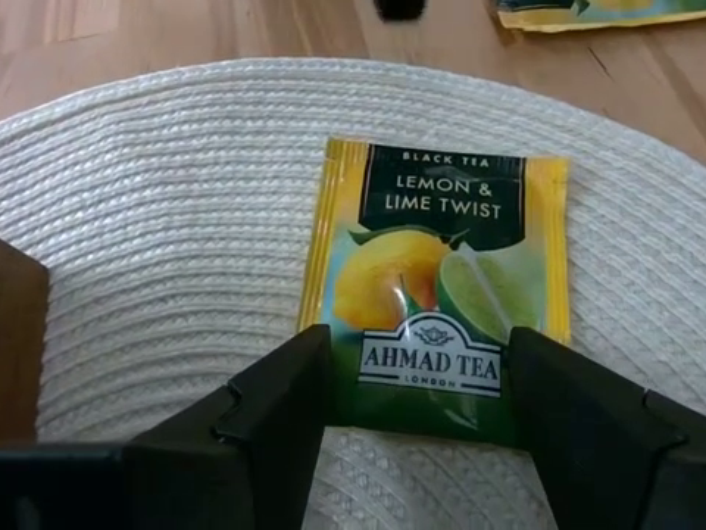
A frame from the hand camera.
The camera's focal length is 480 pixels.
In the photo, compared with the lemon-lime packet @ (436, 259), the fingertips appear lower.
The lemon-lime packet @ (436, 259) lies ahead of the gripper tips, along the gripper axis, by 0.7cm.
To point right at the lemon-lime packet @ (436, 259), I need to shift 0.1cm to the right and 2.0cm up.
